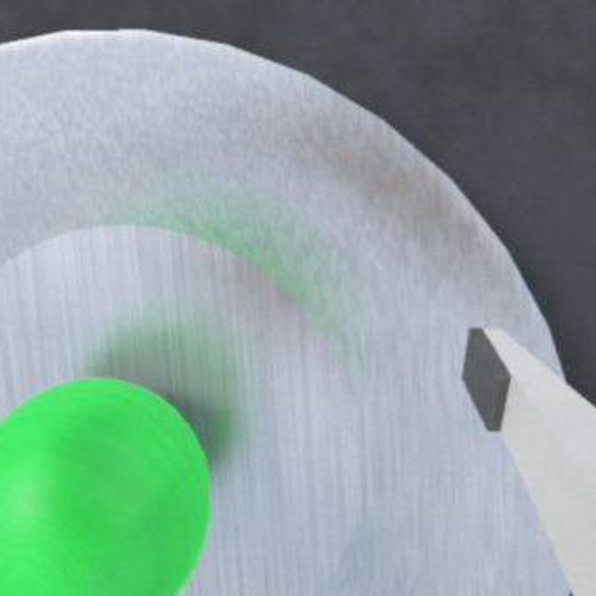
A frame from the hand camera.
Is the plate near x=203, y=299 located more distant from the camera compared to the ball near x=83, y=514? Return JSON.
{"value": true}
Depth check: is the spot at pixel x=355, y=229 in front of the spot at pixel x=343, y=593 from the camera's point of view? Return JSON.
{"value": true}
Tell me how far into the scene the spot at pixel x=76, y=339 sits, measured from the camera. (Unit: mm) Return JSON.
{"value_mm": 169}
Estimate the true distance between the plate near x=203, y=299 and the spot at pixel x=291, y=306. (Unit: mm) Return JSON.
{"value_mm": 24}
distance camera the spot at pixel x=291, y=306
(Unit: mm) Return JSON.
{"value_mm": 161}
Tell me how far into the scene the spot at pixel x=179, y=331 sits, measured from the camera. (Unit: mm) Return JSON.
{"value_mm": 166}
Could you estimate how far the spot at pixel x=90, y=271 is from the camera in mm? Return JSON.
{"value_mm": 164}
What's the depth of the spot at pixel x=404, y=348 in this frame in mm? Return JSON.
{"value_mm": 155}
